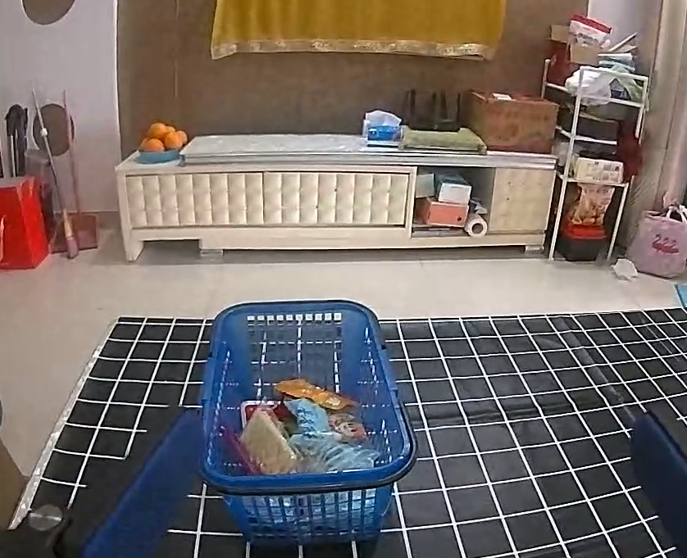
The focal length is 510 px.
Judge whether the white cabinet located at (324, 196) lies more than 70 cm away from the camera. Answer in JSON. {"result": true}
What's the camera's distance to the snacks located at (304, 433), in centimetres? Answer in JSON. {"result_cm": 45.9}
Which is at less depth: the red bag located at (2, 223) or the blue basket located at (308, 498)? Answer in JSON. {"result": "blue basket"}
What distance is there between the blue basket located at (308, 498) and the point at (194, 351), in centimetres? Answer in JSON. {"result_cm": 36.6}
How far is the point at (45, 153) from where the picture was taken, in centimetres? Answer in JSON. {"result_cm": 181.0}
I'd like the distance from the camera to the point at (634, 48). In centimetres, please. Answer in JSON. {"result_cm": 163.9}
Can you tell me whether the point at (577, 338) or the point at (297, 515) is closer to the camera? Answer in JSON. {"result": "point at (297, 515)"}
Find the distance between the point at (194, 351) and the camera. In centimetres, please. Answer in JSON. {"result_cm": 67.1}
